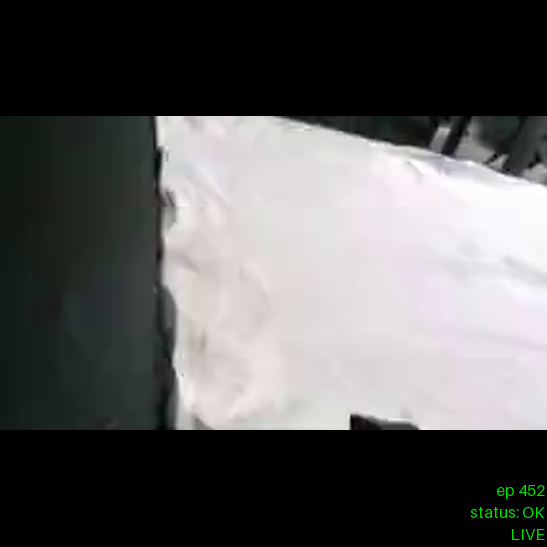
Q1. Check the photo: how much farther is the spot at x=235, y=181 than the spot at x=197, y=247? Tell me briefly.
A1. Something like 11.4 centimetres.

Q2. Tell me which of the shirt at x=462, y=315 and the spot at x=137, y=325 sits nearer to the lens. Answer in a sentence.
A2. The spot at x=137, y=325 is the nearer one.

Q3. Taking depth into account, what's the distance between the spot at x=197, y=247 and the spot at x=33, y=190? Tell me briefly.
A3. approx 11.9 centimetres

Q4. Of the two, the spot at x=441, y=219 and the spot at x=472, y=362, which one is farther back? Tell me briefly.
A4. The spot at x=441, y=219, I'd say.

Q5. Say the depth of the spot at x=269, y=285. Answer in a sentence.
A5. I'd estimate 41.1 centimetres.

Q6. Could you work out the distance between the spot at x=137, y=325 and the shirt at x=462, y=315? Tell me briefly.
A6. 24.6 centimetres

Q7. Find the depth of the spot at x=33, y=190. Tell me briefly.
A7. 41.3 centimetres or so.

